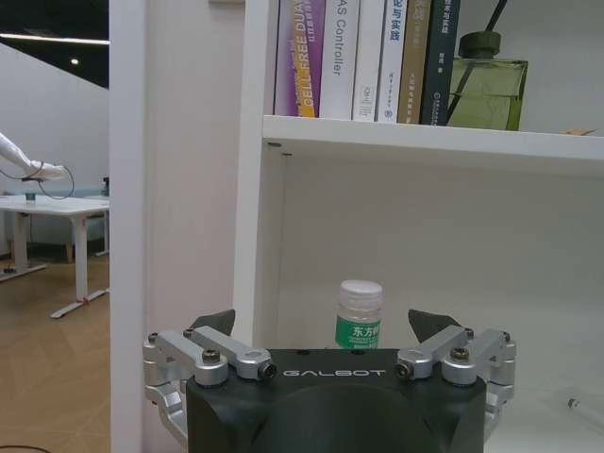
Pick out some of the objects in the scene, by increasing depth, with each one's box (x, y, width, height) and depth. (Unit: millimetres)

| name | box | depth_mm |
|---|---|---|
| black book | [421, 0, 40, 126] | 326 |
| white book | [378, 0, 30, 123] | 327 |
| clear bottle with green label | [335, 280, 48, 69] | 329 |
| white book | [353, 0, 32, 122] | 330 |
| brown book | [397, 0, 35, 124] | 330 |
| white book | [319, 0, 40, 120] | 334 |
| purple book | [275, 0, 51, 117] | 337 |
| green glass bottle | [448, 31, 80, 100] | 392 |
| white table | [0, 195, 109, 124] | 2500 |

